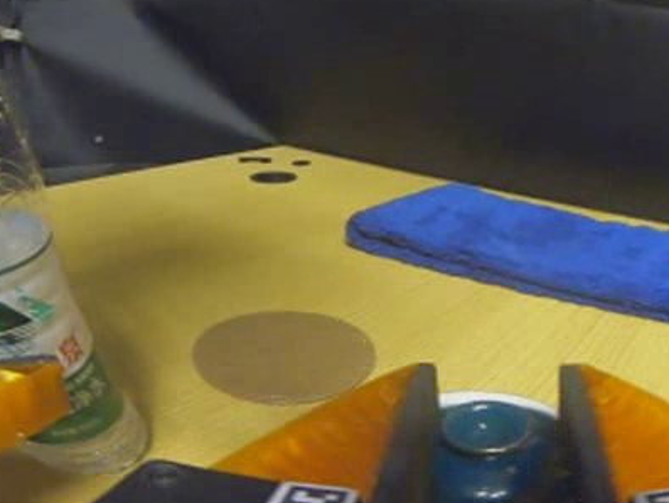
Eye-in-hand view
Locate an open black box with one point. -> Open black box not visible.
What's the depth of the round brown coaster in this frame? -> Approximately 11.6 inches.
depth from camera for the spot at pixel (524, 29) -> Approximately 16.7 inches.
